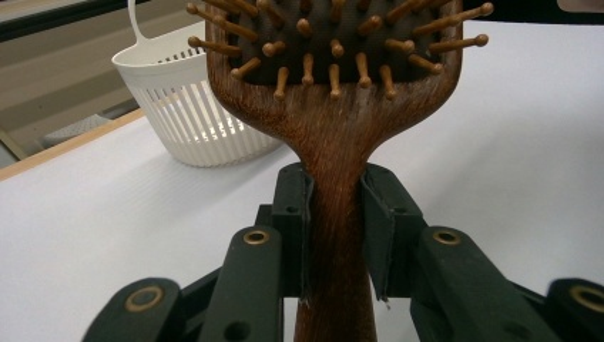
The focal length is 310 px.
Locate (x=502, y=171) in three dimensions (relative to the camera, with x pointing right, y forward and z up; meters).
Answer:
(0.145, 0.220, -0.001)

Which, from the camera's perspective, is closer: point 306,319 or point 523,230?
point 306,319

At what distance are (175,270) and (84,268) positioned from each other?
73 millimetres

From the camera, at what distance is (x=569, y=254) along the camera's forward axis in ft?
0.540

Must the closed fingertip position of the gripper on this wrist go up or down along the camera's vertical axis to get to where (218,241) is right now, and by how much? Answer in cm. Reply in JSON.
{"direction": "down", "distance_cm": 4.3}

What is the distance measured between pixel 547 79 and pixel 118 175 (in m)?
0.443

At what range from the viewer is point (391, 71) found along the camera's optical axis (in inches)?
3.22

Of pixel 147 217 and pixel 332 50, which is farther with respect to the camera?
pixel 147 217

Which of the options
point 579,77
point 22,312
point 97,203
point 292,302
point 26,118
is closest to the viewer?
point 292,302

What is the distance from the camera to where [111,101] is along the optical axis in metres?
1.296

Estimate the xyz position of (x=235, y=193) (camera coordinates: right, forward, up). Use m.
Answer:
(-0.054, 0.255, -0.019)

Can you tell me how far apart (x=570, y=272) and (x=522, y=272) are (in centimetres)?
2.2

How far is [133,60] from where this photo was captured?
0.898 ft

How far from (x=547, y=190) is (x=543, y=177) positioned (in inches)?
0.52

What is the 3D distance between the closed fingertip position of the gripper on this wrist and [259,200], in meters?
0.137

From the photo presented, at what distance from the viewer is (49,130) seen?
3.899 ft

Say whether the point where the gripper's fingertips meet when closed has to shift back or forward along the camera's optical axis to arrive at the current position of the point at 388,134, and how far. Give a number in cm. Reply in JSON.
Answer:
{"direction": "back", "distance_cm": 2.3}

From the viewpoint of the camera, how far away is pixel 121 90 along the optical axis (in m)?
1.306

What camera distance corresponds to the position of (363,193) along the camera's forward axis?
0.283 ft

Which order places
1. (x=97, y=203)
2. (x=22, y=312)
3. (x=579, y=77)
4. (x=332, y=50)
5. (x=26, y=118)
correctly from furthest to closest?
(x=26, y=118), (x=579, y=77), (x=97, y=203), (x=22, y=312), (x=332, y=50)

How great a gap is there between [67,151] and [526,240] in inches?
19.54

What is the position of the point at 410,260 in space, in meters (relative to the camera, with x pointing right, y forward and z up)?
(0.024, 0.068, -0.020)

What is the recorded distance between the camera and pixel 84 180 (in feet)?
1.025

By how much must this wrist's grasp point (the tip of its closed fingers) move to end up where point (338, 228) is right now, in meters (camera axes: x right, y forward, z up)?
(0.000, -0.025, -0.010)

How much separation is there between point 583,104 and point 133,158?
16.99 inches

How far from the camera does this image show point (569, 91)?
285 mm
